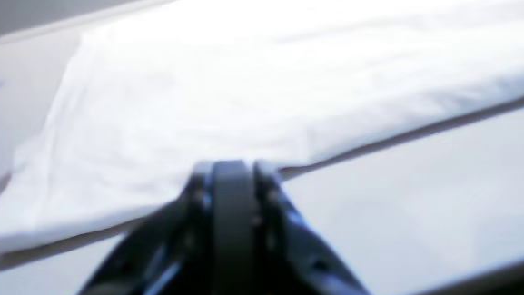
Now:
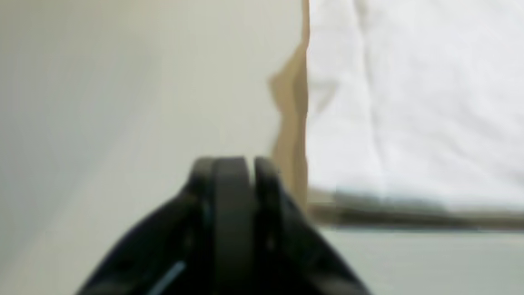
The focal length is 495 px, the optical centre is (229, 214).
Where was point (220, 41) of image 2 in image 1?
out of view
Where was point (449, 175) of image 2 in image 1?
[88, 200]
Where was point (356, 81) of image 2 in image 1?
[48, 159]
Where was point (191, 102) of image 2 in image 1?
out of view
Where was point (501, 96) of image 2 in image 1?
[149, 139]
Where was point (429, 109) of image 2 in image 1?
[93, 162]
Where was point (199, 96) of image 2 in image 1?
out of view
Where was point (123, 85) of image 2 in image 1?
out of view
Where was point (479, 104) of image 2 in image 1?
[131, 148]
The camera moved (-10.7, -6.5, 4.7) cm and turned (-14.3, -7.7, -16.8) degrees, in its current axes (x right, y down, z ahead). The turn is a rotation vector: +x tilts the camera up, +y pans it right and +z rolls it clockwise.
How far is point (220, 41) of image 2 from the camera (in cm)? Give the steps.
In image 1: out of view, so can't triangulate
Estimated depth ≈ 30.7 cm
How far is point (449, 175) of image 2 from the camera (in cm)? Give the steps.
In image 1: (88, 200)
Lens distortion: small
Without the rotation = (88, 200) rotated by (14.3, 7.7, 16.8) degrees = (181, 45)
Parallax in x = 181 − 449 = -268 px
Pixels from centre = 181 − 229 = -48 px
Depth = (focal length × move right − pixels from centre × move ahead) / parallax = (495 × (-10.7) − (-48) × 4.7) / (-268) = (-5296.5 − (-225.6)) / (-268) = -5070.9 / (-268) = 18.9 cm
